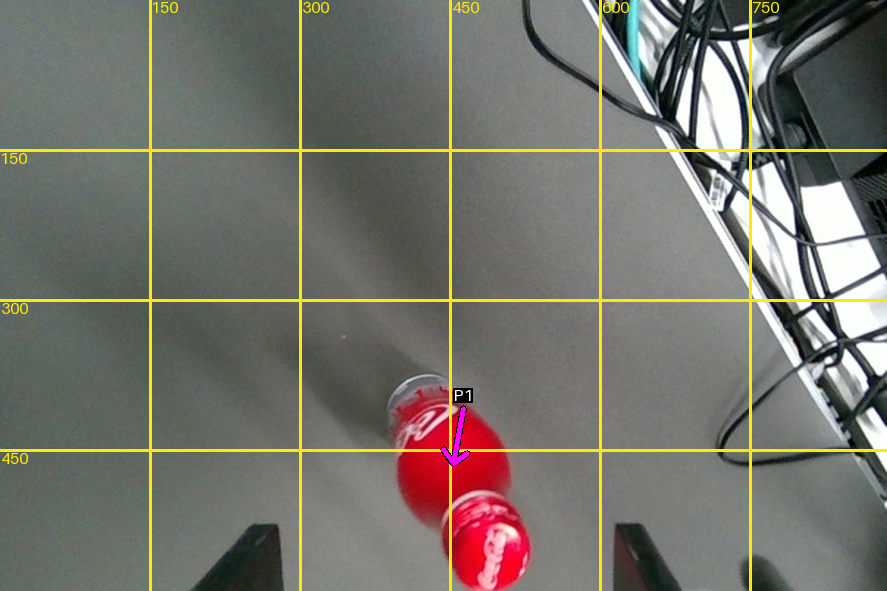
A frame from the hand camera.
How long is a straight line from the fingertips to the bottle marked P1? 0.073 meters
